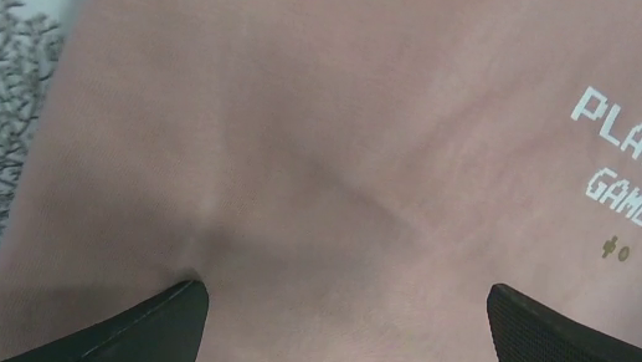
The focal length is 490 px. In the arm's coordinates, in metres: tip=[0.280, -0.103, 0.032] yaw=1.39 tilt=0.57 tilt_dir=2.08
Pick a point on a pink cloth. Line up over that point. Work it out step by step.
Pink cloth: at (335, 127)
Where the gripper would land: (315, 259)
Offset right in the picture ≈ 0.008 m
Offset up in the picture ≈ 0.045 m
Picture right, in the arm's axes = (cos(yaw), sin(yaw)) = (cos(1.39), sin(1.39)) = (0.180, 0.984)
Picture up, in the arm's axes = (-sin(yaw), cos(yaw)) = (-0.984, 0.180)
Move = offset right × picture right + offset up × picture up = 0.008 × (0.180, 0.984) + 0.045 × (-0.984, 0.180) = (-0.043, 0.016) m
Goal = tip + move = (0.280, -0.103) + (-0.043, 0.016) = (0.237, -0.087) m
Distance to move = √((-0.043)² + 0.016²) = 0.046 m
Lined up before moving (within 0.02 m)? 0.046 ≥ 0.02, so no
